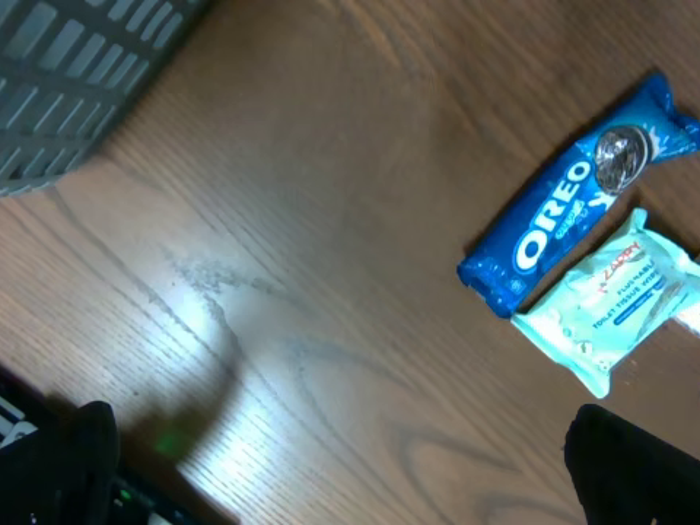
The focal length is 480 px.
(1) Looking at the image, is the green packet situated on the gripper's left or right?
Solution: right
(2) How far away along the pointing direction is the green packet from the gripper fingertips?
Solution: 21.3 centimeters
